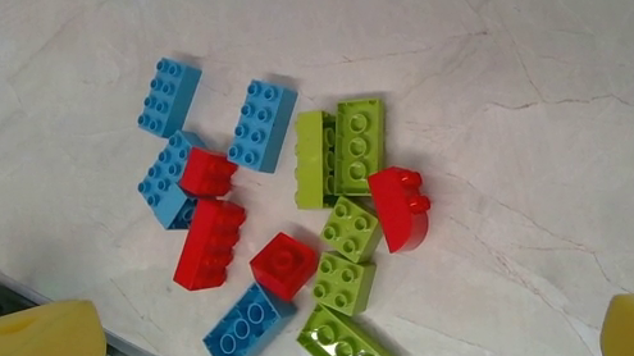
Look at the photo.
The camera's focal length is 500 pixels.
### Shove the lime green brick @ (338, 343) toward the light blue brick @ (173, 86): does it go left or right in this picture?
Left.

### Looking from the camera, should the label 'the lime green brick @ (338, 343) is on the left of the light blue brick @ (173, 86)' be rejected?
Yes.

